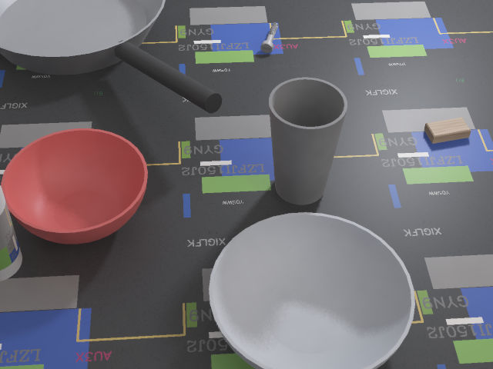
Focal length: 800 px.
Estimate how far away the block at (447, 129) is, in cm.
87.6
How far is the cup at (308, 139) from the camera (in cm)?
80.6
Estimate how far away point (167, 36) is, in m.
1.00
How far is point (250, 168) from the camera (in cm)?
84.3
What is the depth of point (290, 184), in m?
0.79
